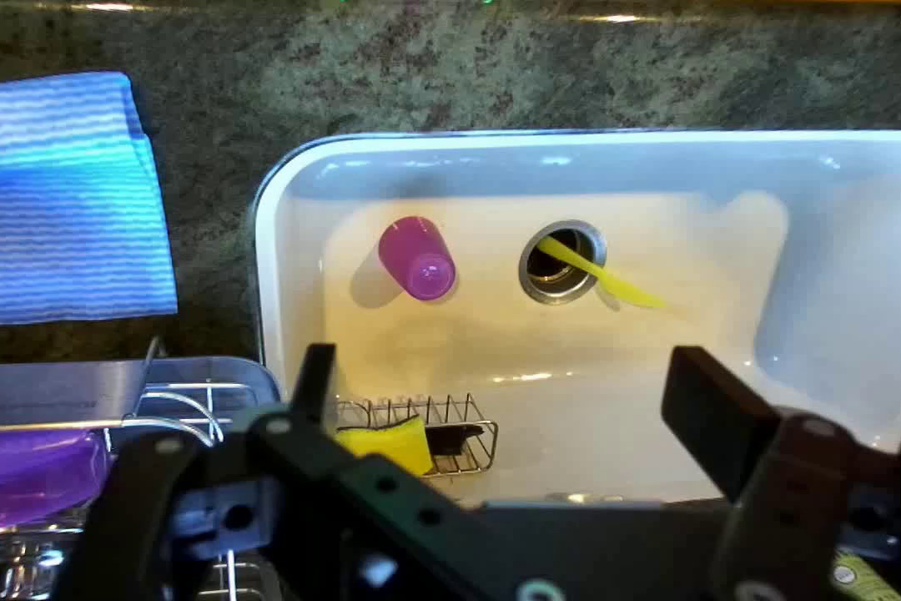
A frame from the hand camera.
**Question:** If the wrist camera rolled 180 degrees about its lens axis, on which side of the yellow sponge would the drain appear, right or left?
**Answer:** left

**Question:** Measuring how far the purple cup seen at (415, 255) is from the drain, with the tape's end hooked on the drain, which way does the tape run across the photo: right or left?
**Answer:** left

